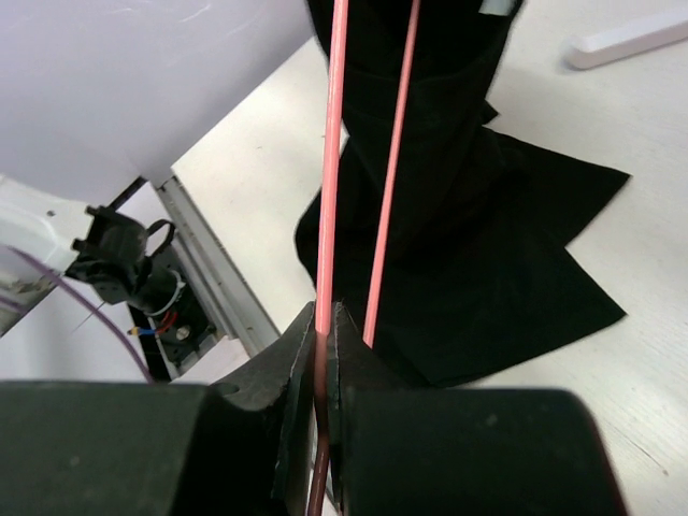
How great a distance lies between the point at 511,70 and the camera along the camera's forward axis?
1.642 ft

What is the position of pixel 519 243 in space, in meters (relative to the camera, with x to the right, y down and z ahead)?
(0.160, -0.019, 0.383)

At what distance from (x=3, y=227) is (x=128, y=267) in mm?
115

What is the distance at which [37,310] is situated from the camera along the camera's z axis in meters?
0.72

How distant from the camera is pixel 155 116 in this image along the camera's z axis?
28.72 inches

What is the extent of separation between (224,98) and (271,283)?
0.45m

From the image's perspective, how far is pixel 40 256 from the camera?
422 mm

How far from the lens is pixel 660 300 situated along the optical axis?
0.31 metres

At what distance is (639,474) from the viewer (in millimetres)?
269

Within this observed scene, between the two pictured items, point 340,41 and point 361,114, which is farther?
point 361,114

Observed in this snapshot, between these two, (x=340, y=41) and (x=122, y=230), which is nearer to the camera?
(x=340, y=41)

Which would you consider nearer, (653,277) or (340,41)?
(340,41)

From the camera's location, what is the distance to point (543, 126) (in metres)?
0.44

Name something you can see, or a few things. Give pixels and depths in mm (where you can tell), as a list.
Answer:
- hanger wire (329, 161)
- t-shirt (473, 215): 409 mm

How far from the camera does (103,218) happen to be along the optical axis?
45.8cm

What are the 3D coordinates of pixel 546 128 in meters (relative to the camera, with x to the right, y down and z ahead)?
(0.211, -0.142, 0.436)

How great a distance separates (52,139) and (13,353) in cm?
35.7

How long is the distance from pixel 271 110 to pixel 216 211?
0.20m
